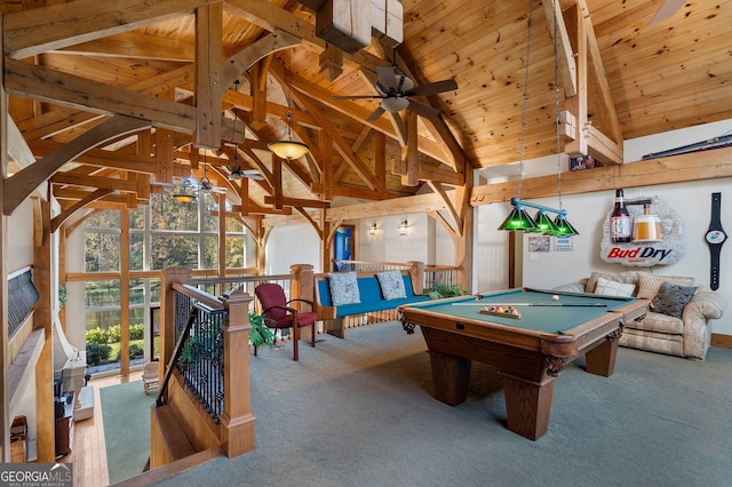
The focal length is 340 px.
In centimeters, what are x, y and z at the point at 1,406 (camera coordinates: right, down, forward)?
(-254, 113, 239)

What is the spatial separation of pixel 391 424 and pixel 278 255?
10116mm

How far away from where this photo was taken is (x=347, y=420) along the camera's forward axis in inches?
105

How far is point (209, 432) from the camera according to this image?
2535 millimetres

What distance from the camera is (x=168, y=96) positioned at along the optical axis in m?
5.34

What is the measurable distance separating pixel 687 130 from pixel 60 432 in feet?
33.4

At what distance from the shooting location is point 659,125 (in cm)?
483

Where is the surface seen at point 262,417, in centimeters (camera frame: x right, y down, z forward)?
(-82, 139, 273)

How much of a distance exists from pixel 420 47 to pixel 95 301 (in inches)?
424

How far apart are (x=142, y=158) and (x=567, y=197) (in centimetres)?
700

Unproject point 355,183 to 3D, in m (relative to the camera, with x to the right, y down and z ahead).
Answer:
(-0.29, -1.59, 9.12)

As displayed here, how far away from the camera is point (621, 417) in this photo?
2711mm

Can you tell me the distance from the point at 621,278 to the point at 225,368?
17.6ft

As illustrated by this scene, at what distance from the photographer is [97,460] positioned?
17.9ft

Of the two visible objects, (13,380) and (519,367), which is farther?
(13,380)

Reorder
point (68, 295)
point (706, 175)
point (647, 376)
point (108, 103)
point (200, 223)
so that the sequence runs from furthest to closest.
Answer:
point (200, 223) > point (68, 295) > point (706, 175) > point (647, 376) > point (108, 103)

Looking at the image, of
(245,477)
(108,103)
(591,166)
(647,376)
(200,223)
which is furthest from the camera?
(200,223)

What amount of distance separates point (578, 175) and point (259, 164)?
6929mm

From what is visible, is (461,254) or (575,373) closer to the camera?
(575,373)

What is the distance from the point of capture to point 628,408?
286cm

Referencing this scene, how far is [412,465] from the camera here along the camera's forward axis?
212 centimetres

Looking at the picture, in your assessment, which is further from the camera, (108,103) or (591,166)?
(591,166)

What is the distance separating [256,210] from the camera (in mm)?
10367
